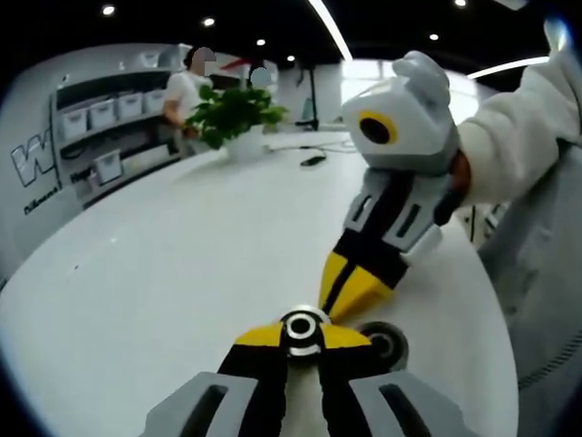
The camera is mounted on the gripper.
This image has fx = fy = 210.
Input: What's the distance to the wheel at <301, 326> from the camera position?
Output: about 12.5 centimeters
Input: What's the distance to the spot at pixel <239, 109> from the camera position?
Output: about 60.3 centimeters
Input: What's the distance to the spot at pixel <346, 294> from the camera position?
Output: about 13.1 centimeters
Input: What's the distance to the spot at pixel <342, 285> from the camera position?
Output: about 14.5 centimeters
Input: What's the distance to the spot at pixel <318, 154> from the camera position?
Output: about 72.3 centimeters
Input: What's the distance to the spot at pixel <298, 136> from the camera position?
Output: about 137.3 centimeters
